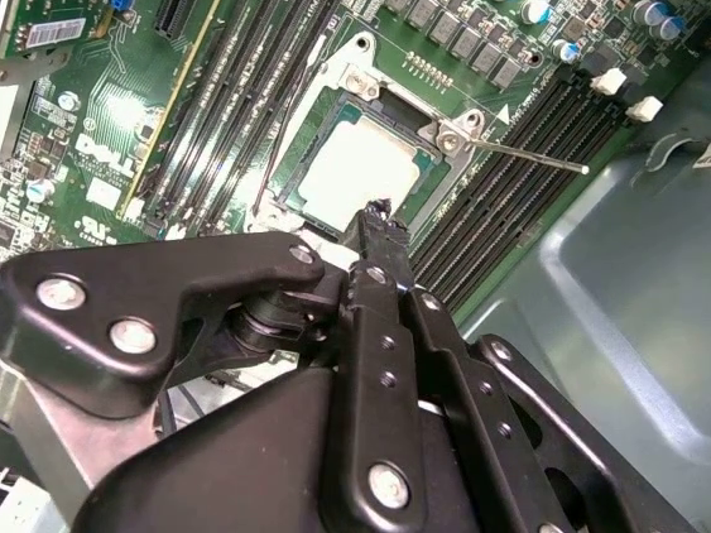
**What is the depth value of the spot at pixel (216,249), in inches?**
3.9 in.

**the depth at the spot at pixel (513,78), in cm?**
20.6 cm.

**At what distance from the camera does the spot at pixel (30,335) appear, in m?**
0.062 m.

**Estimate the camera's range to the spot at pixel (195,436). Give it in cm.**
6.4 cm.

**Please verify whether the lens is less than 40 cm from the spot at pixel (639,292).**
Yes.

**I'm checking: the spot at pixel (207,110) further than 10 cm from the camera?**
Yes.

